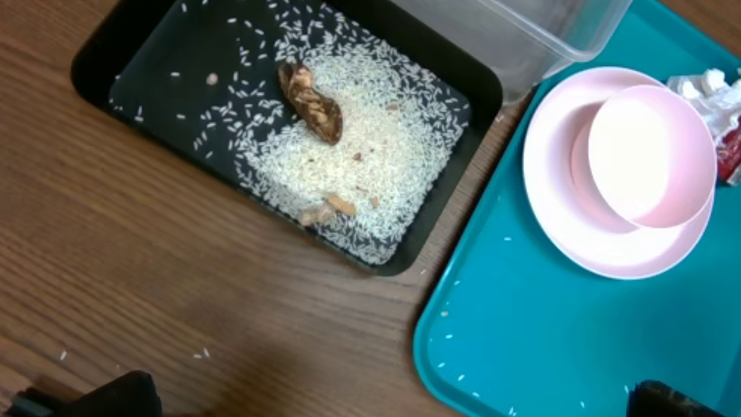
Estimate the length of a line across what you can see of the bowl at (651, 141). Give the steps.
Physical size ≈ 11.7 cm
Opposite edges: (651, 86), (651, 227)
Size in the image = 227 − 86 = 141 px
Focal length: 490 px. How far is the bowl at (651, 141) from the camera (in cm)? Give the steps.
Distance from the camera = focal length × physical size ÷ size in the image = 490 × 11.7 ÷ 141 = 40.7 cm
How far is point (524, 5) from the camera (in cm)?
43.9
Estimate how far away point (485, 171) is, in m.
0.418
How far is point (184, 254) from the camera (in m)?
0.362
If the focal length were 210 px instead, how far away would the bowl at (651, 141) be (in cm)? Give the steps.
Distance from the camera = focal length × physical size ÷ size in the image = 210 × 11.7 ÷ 141 = 17.4 cm
